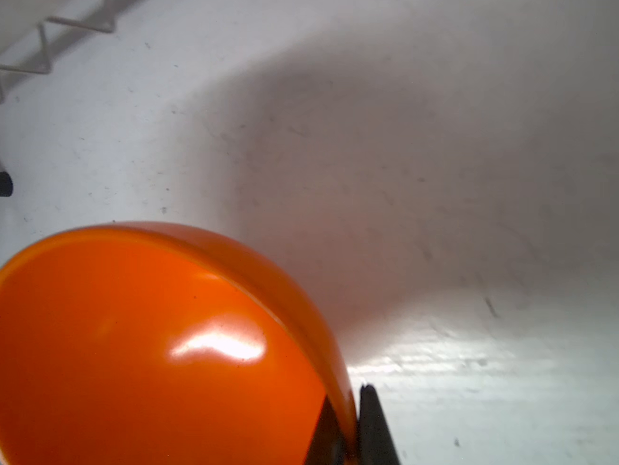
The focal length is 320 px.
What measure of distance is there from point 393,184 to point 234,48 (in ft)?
0.304

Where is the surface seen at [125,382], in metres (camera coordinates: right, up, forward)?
(-0.064, -0.050, 0.126)

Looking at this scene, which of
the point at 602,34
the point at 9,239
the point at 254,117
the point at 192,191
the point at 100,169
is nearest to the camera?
the point at 602,34

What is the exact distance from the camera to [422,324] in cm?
13.0

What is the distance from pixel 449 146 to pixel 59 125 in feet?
0.739

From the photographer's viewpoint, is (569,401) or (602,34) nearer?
(602,34)

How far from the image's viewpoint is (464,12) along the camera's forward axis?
0.103 metres

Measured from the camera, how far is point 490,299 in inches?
4.54

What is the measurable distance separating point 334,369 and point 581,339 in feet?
0.314

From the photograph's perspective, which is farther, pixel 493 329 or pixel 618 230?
pixel 493 329

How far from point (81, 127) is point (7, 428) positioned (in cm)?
15.0

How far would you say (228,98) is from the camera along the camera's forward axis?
0.501ft

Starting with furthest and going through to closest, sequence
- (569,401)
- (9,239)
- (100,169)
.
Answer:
(9,239), (100,169), (569,401)

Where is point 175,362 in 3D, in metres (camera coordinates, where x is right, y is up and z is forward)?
(-0.049, -0.045, 0.129)

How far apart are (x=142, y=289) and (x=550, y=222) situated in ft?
0.472

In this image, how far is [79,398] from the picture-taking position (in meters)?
0.121

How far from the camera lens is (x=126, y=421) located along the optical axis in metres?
0.126

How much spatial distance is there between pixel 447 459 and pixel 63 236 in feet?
0.514

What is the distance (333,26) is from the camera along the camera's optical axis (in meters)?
0.124

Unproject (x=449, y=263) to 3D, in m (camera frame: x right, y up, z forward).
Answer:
(0.056, -0.011, 0.120)

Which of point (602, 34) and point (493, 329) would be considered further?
point (493, 329)

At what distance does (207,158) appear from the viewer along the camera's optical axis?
164mm

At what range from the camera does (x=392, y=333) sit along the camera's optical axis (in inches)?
5.36
